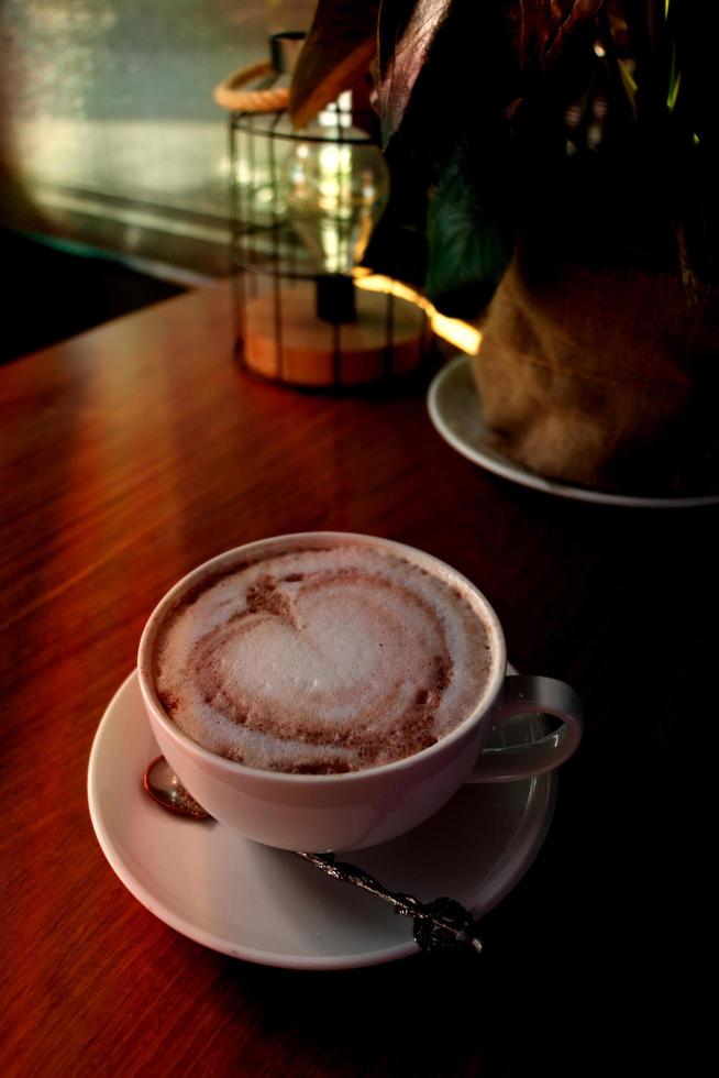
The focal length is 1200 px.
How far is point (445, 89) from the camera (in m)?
0.443
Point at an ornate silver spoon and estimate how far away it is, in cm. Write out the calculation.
Location: (423, 914)
Opposite edges: (143, 776), (479, 944)
Size in pixels = √((479 − 143)² + (944 − 776)²) = 376 px
Physical size ≈ 11.1 cm
Distance from the camera = focal length × physical size / size in pixels = 1200 × 11.1 / 376 = 35.4 cm
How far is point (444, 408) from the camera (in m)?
0.642
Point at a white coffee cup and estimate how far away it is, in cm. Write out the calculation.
Location: (372, 787)
Opposite edges: (164, 754), (579, 730)
Size in pixels = √((579 − 164)² + (754 − 730)²) = 416 px
Physical size ≈ 12.3 cm
Distance from the camera = focal length × physical size / size in pixels = 1200 × 12.3 / 416 = 35.5 cm
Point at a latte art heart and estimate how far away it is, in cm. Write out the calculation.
Location: (323, 659)
Opposite edges: (155, 669), (488, 649)
Size in pixels = √((488 − 155)² + (669 − 649)²) = 334 px
Physical size ≈ 10.7 cm
Distance from the camera = focal length × physical size / size in pixels = 1200 × 10.7 / 334 = 38.4 cm
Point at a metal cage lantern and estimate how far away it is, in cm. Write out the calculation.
Location: (311, 239)
Opposite edges: (272, 41), (341, 384)
Size in pixels = √((341 − 272)² + (384 − 41)²) = 350 px
Physical size ≈ 21.5 cm
Distance from the camera = focal length × physical size / size in pixels = 1200 × 21.5 / 350 = 73.7 cm
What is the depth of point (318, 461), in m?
0.635
